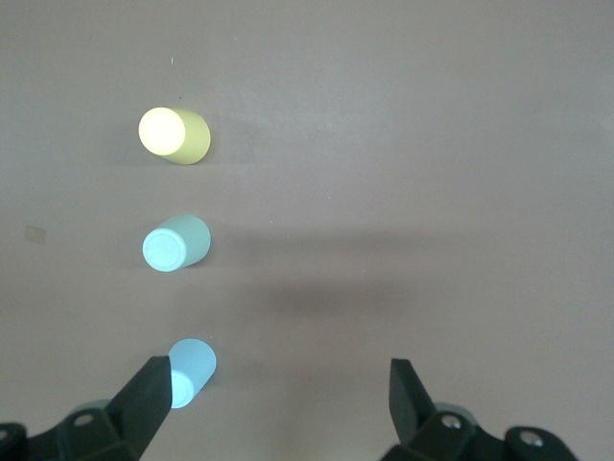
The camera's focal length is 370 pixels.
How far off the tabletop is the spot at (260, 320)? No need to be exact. 0 mm
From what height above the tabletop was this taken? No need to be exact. 540 mm
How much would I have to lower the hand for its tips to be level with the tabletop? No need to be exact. 388 mm
